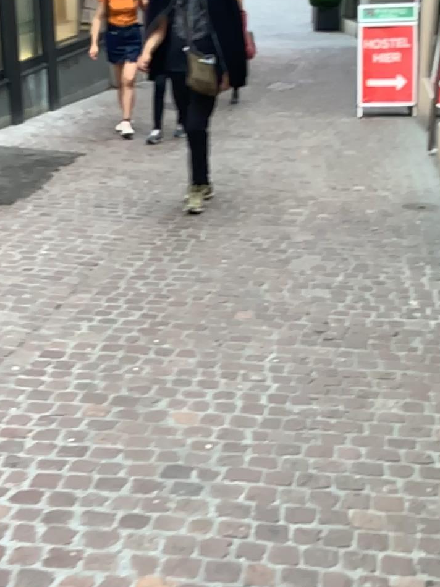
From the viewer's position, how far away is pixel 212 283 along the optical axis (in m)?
4.97

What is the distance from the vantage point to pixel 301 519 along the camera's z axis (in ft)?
9.15

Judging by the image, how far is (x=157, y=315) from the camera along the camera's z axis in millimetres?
4505

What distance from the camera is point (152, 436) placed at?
3311mm

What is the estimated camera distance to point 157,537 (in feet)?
8.85

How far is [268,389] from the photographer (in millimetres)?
3693

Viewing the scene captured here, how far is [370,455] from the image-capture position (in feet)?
10.4
